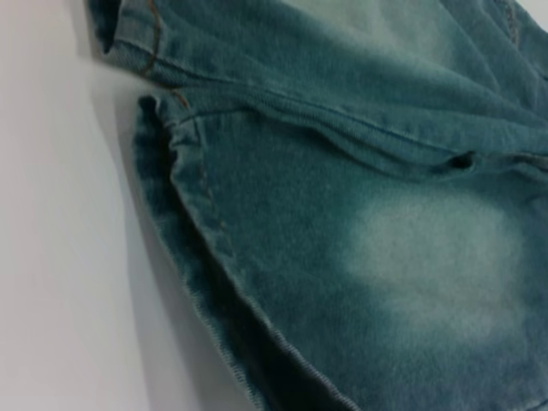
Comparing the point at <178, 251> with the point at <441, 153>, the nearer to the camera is the point at <178, 251>.
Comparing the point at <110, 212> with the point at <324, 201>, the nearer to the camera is the point at <110, 212>.
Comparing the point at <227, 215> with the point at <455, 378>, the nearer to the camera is the point at <227, 215>.
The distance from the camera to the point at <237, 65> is 8.8 inches.
